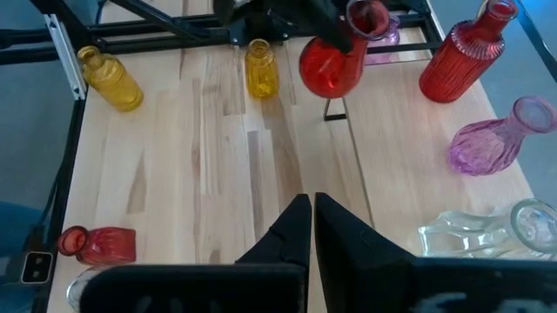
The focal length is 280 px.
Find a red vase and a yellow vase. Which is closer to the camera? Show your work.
Red vase: pixel (473, 47), depth ≈ 30.4 cm
Yellow vase: pixel (107, 76), depth ≈ 46.9 cm
Compare the depths: 30.4 < 46.9
Closer: red vase
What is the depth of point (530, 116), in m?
0.248
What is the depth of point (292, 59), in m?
0.595
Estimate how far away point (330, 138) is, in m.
0.523
